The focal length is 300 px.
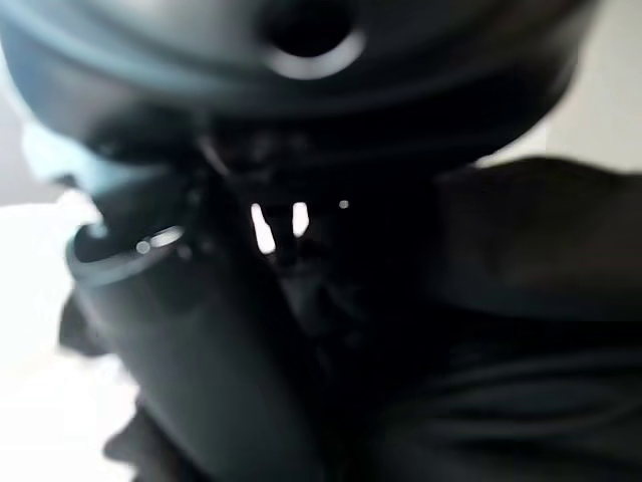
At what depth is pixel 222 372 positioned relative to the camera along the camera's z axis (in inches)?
2.50

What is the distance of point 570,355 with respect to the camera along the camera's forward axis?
0.260 feet

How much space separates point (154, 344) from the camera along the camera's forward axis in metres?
0.058

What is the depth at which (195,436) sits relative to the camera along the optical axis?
0.069 meters

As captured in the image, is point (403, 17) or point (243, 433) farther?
point (243, 433)

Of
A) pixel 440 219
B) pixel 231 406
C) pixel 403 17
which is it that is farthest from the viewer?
pixel 440 219

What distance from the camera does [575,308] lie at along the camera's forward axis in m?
0.084

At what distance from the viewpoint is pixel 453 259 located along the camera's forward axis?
0.306 feet

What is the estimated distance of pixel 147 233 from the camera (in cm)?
5.6

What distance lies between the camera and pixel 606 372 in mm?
75

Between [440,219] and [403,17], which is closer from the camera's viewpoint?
[403,17]

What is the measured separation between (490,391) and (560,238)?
1.89 inches

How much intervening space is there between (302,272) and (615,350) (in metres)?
0.088

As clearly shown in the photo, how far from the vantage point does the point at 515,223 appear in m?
0.094

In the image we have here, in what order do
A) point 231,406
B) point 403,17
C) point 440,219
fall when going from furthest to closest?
point 440,219, point 231,406, point 403,17

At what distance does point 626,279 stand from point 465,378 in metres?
0.049

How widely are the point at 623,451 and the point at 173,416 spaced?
0.344ft

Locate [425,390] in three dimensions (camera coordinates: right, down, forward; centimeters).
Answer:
(3.0, 3.9, 8.6)

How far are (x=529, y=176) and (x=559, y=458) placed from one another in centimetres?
7.9

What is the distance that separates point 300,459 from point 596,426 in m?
0.073

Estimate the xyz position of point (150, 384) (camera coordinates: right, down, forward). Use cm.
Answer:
(-3.5, 2.7, 6.2)

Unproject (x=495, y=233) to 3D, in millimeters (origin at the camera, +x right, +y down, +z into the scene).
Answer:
(54, -6, 94)

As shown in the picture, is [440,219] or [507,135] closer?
[507,135]
